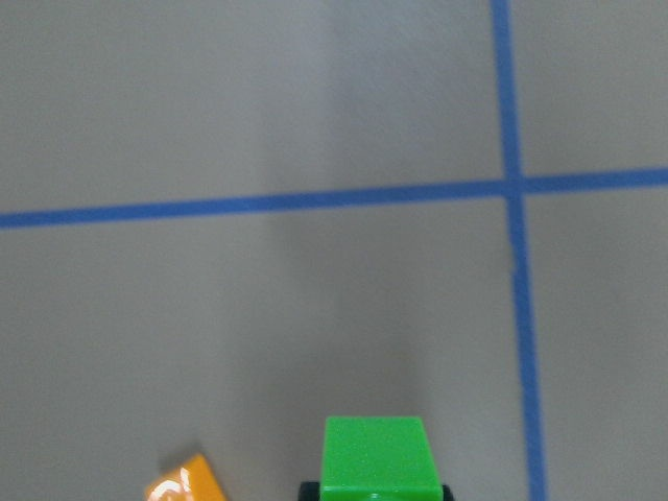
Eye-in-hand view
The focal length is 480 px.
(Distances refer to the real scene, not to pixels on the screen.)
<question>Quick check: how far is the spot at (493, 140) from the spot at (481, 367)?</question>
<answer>13.2cm.</answer>
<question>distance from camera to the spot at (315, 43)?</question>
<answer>29.8cm.</answer>
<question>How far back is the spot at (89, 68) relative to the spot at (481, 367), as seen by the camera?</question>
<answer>4.2cm.</answer>
